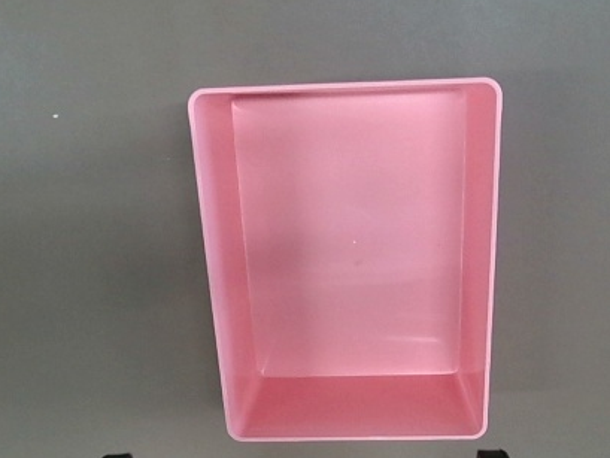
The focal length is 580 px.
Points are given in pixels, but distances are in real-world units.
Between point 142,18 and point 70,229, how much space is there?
221 mm

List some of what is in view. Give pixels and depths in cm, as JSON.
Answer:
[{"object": "pink bin", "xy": [349, 234], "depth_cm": 57.5}]

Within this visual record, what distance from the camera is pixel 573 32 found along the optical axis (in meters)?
0.50

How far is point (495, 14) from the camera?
19.78 inches

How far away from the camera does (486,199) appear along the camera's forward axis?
1.549 feet

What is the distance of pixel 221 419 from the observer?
65.3cm

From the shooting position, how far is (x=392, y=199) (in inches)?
22.01

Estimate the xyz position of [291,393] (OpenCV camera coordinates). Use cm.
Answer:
(-1.4, 17.3, 60.4)

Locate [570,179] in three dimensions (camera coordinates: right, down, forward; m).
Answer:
(0.253, -0.047, 0.535)

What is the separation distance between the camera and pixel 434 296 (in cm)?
58.4

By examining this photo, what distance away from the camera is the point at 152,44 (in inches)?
21.37

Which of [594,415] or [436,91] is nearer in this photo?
[436,91]

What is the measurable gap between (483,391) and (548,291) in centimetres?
13.3

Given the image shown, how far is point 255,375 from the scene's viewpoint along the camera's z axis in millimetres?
619

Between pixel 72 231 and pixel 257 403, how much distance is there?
0.26m

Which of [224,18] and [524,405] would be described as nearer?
[224,18]

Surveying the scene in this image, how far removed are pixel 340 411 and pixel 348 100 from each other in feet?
0.99

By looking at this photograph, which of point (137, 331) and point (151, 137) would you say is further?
point (137, 331)
